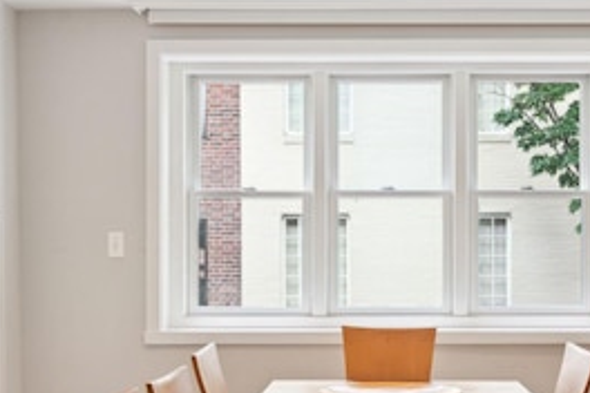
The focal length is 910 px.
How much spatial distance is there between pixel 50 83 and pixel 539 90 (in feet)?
7.31

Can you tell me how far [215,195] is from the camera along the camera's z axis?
4.35 metres

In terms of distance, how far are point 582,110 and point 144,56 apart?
2.02m

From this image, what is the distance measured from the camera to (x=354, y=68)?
14.1 ft

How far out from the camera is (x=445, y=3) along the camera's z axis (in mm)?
3919

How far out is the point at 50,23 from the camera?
13.9 ft

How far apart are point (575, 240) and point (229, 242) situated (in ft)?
5.38

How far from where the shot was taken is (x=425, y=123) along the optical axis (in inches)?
169

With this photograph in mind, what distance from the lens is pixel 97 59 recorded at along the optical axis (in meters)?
4.21

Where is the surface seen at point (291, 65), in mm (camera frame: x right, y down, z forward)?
(-5, -603, 4315)

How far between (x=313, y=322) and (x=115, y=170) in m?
1.12

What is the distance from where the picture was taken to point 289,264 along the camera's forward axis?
4.30 meters

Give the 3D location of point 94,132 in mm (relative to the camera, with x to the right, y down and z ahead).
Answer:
(-873, -274, 4195)

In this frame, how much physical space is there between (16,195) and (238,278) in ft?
3.39

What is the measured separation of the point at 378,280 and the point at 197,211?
36.0 inches

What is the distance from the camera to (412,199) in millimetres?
4250

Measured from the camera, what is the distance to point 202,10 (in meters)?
4.09

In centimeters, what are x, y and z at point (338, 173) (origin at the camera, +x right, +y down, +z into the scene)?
(21, -11, 431)
